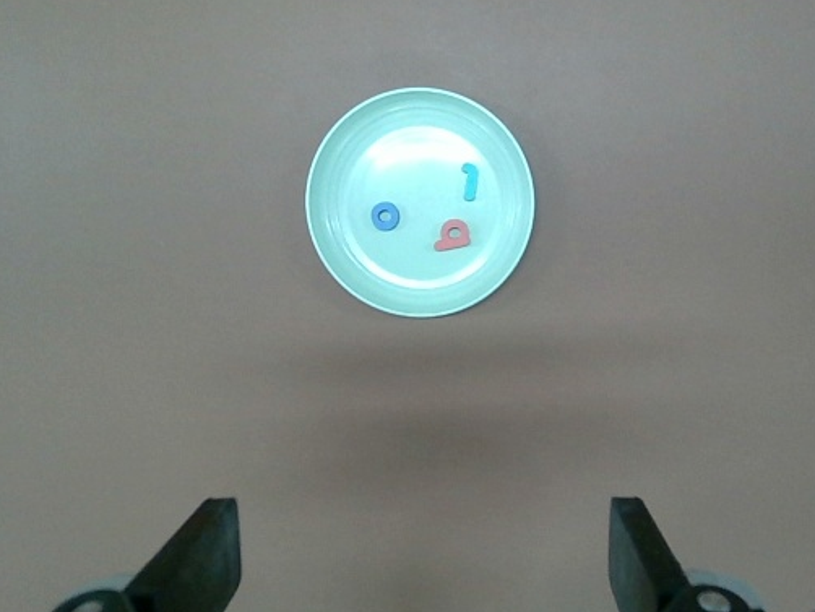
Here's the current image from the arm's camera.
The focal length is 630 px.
From where this photo was taken, how far away is the green plate (mm)? Number only.
563
Could a parallel gripper set to 500 mm close around the green plate? Answer yes or no.
yes
